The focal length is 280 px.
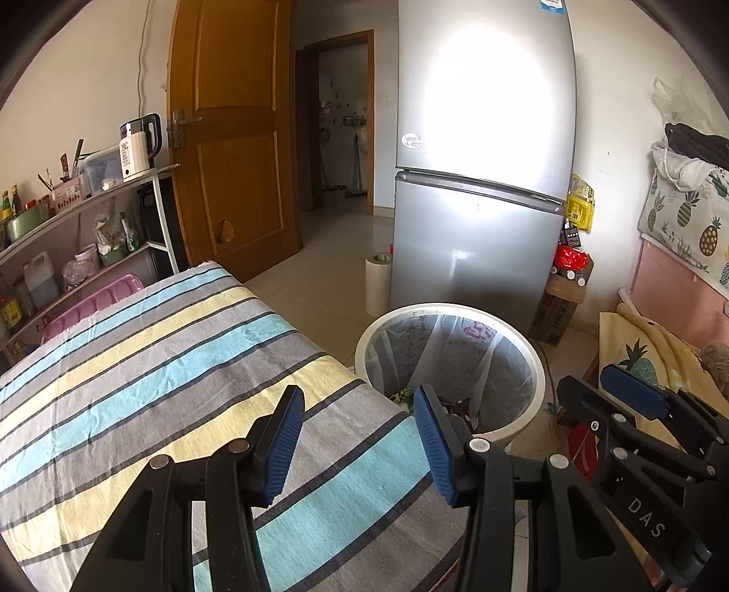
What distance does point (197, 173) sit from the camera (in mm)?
989

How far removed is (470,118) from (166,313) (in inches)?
30.33

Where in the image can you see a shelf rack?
(91, 228)

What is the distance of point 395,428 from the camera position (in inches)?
8.00

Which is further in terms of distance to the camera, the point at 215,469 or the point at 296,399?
the point at 296,399

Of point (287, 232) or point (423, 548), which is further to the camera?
point (287, 232)

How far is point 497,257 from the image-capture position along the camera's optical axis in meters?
0.685

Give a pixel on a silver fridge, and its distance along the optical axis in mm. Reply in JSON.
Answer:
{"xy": [479, 182], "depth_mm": 622}

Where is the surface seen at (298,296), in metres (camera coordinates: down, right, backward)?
(-0.108, -0.311, -1.357)

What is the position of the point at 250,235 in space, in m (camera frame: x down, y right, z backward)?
(-0.458, -0.615, -1.415)

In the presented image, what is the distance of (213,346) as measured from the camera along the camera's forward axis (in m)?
0.279

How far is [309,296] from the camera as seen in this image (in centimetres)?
135.8

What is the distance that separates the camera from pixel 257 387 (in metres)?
0.237

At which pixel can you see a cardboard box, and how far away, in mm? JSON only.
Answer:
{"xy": [558, 310], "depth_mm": 946}

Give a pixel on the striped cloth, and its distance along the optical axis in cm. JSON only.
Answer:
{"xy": [137, 364], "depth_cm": 24.8}

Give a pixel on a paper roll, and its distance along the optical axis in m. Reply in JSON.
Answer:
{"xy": [378, 283], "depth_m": 1.117}

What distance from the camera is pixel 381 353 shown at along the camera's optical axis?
39.8cm

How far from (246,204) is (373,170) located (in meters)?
1.549

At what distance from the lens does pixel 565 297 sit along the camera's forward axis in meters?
0.869

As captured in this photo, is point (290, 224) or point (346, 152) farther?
point (346, 152)

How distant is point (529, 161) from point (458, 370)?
0.536 m

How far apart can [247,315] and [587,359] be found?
130.5 cm
